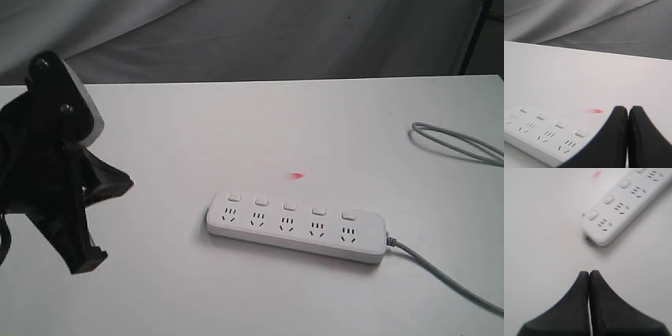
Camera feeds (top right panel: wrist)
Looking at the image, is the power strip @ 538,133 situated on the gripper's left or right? Left.
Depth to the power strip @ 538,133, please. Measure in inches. About 15 inches.
